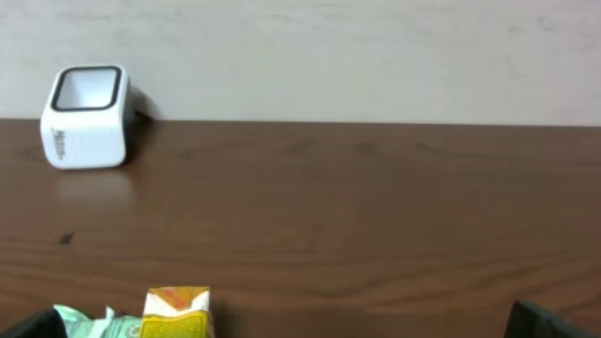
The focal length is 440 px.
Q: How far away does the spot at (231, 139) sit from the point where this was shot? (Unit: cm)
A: About 56.2 cm from the camera.
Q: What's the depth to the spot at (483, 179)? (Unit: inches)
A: About 19.2 in.
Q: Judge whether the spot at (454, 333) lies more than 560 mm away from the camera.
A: Nope.
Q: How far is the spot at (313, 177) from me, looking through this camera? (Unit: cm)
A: Roughly 48.3 cm.
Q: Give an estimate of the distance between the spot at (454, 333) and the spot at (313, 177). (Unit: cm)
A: approx 23.0 cm
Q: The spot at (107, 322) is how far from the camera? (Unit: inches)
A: I'd estimate 10.2 in.
